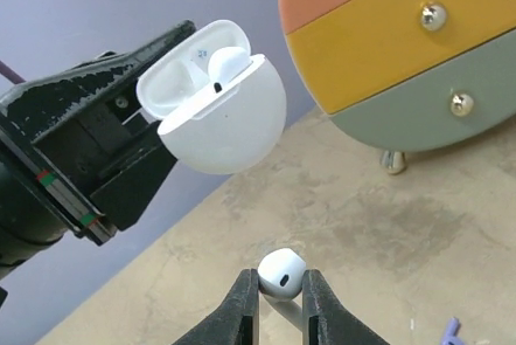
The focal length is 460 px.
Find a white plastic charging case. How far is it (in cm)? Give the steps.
Pixel: (222, 131)
Opposite edges: (174, 49), (261, 158)
Apparent size = √((261 − 174)² + (158 − 49)²) = 139 px
Physical size ≈ 5.2 cm
Depth = focal length × physical size / apparent size = 460 × 5.2 / 139 = 17.2 cm
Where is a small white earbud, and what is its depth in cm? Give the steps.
Pixel: (281, 268)
Opposite edges: (274, 299), (287, 248)
Apparent size = √((287 − 274)² + (299 − 248)²) = 53 px
Physical size ≈ 1.7 cm
Depth = focal length × physical size / apparent size = 460 × 1.7 / 53 = 14.8 cm
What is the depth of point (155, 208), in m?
0.676
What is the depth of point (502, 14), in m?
0.354
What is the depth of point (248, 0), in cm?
66.1
